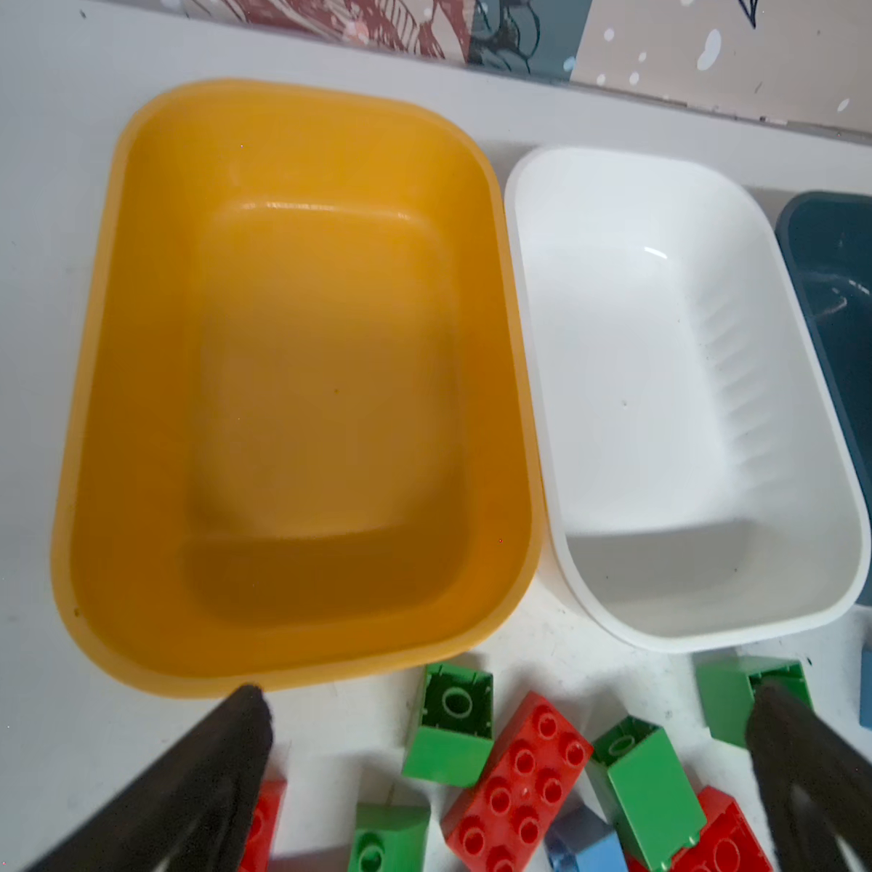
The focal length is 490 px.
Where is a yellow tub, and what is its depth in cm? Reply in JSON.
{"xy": [298, 525], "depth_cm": 23.0}
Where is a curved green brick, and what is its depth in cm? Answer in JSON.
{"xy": [729, 679], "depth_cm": 23.1}
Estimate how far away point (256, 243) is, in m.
0.27
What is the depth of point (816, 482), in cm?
25.7
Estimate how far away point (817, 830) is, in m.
0.08
